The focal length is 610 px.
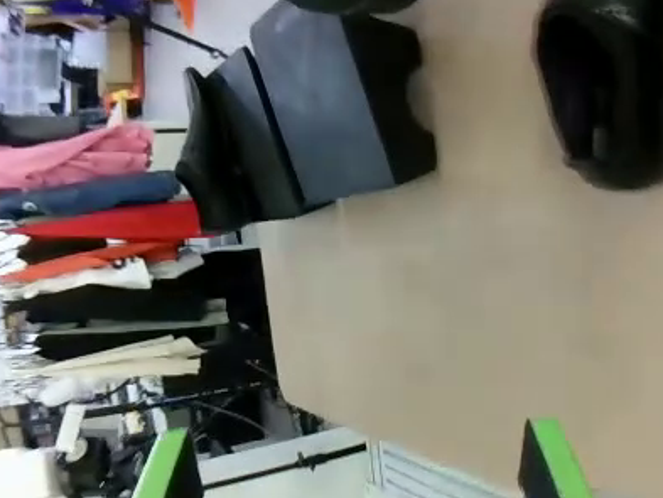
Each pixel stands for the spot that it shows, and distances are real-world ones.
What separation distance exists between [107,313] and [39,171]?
550 mm

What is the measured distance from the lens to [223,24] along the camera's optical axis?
4258 mm

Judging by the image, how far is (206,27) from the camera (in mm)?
4603

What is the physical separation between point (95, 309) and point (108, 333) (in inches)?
3.73

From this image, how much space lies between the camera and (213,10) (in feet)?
14.41

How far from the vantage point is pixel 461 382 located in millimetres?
665

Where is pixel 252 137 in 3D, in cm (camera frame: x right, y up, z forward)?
(-11.6, 16.2, 87.4)

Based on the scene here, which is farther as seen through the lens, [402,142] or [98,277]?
[98,277]

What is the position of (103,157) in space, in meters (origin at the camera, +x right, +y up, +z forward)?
(-0.803, 0.322, 2.040)

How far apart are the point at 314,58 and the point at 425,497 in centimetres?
74.3

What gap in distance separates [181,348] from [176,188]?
0.55 meters

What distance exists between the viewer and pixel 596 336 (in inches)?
19.38

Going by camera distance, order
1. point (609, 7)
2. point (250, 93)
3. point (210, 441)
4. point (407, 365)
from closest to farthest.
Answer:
point (609, 7), point (407, 365), point (250, 93), point (210, 441)

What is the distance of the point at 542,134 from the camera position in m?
0.52

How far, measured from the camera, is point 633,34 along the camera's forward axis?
1.162 ft

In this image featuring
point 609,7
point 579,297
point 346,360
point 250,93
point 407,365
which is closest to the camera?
point 609,7

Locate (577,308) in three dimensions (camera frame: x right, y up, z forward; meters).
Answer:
(0.218, -0.052, 0.509)

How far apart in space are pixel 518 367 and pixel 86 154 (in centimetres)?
182.1

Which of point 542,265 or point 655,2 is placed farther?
point 542,265

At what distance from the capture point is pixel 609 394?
0.48 metres

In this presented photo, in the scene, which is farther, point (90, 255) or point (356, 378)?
point (90, 255)

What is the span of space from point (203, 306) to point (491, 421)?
1.61m

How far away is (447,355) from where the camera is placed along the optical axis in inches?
26.89
